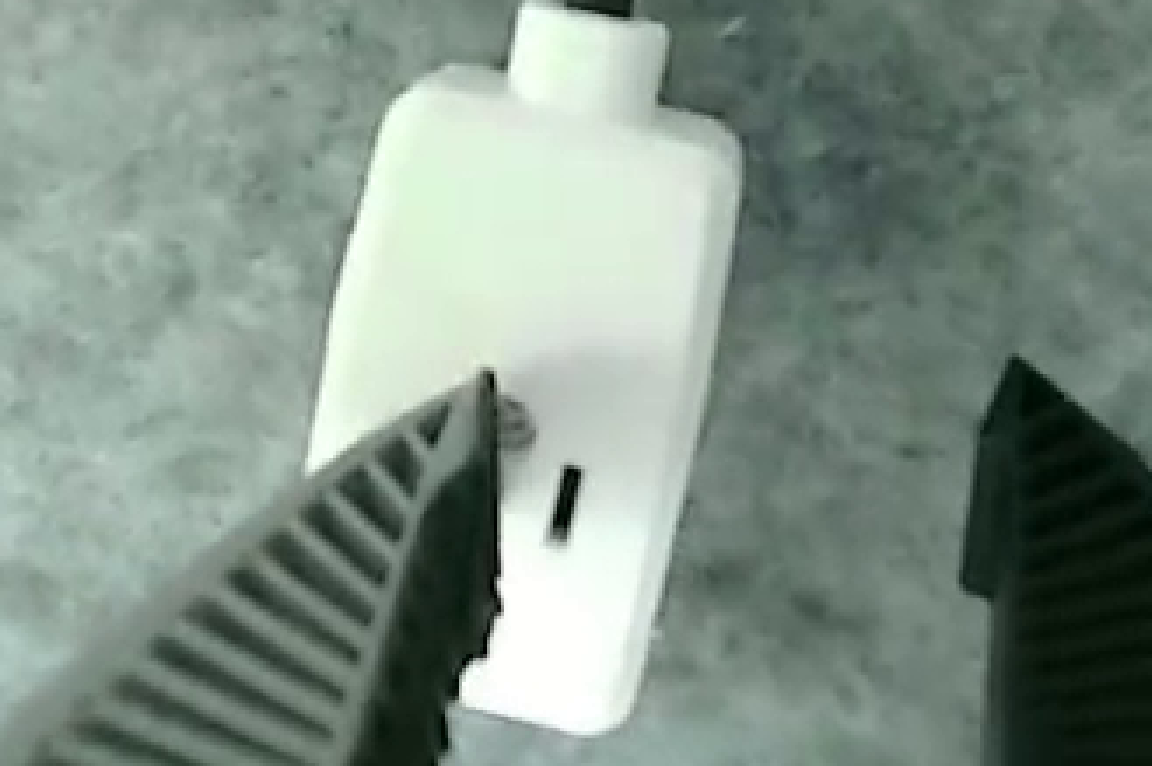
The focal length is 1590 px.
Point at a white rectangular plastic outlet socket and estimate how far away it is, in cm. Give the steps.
Pixel: (544, 229)
Opposite edges: (334, 317), (707, 400)
Size in the image = sqrt((707 - 334)^2 + (400 - 317)^2) = 382 px
Actual size: about 2.8 cm
Distance from the camera = focal length * actual size / size in the image = 1590 * 2.8 / 382 = 11.7 cm
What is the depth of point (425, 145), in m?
0.112
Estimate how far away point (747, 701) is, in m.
0.130
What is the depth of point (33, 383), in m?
0.127
